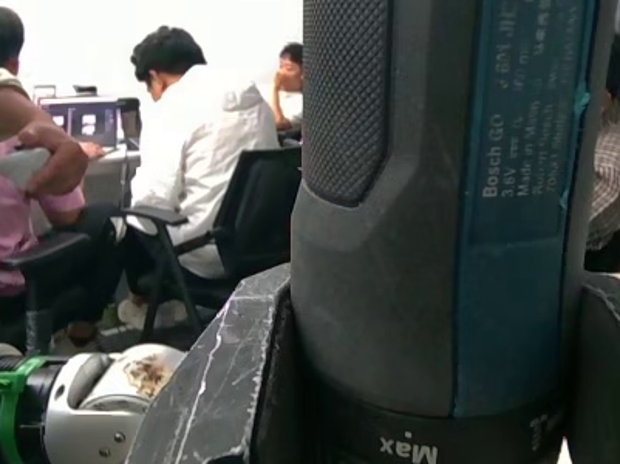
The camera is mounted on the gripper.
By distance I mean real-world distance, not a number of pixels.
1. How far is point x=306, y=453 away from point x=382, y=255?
1.4 in
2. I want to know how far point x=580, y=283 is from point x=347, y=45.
1.6 in
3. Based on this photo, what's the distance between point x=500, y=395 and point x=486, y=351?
0.3 in
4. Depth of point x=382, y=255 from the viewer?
2.6 in
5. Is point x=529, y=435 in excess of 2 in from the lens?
Yes
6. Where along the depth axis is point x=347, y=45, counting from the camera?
2.5 in
